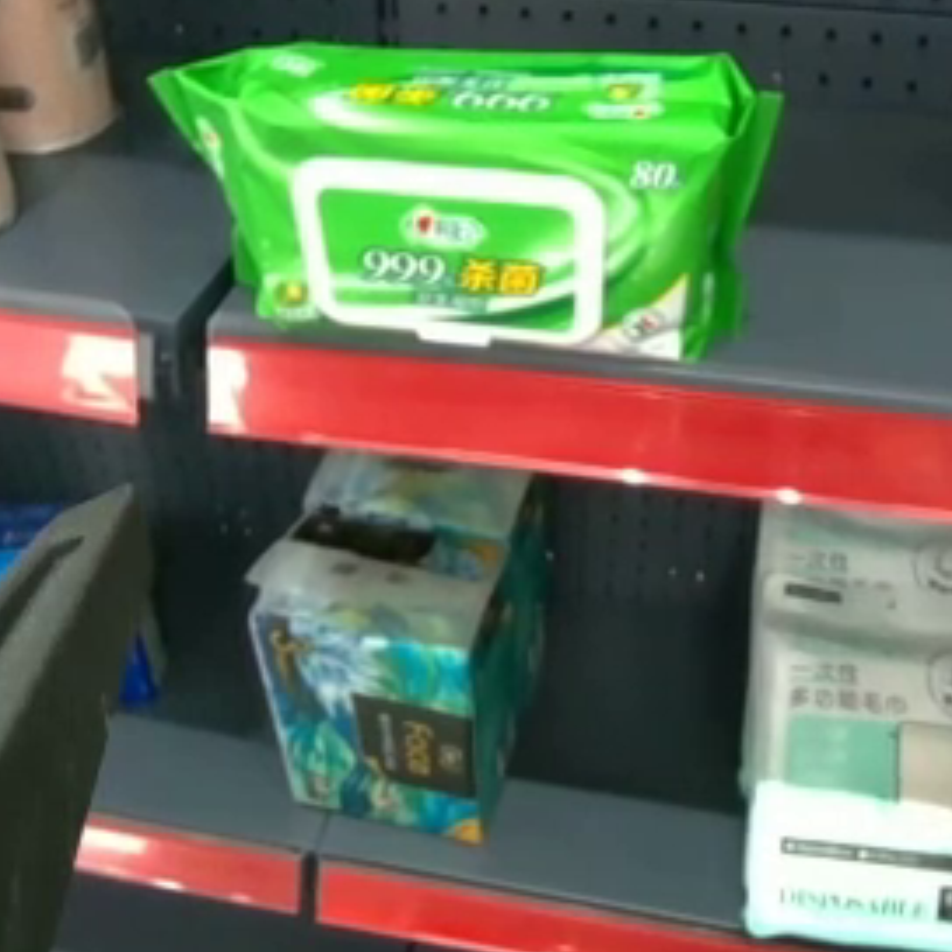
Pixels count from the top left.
How wide is the green wipes pack where the fingers would close on it, in cm? Tell me briefly.
Answer: 10.7 centimetres or so.
Can you estimate how long the green wipes pack is, in cm? Answer in a sentence.
Answer: It comes to about 19.4 centimetres.
distance camera the green wipes pack
I need it in cm. Tell me briefly.
Answer: Roughly 40.1 centimetres from the viewpoint.
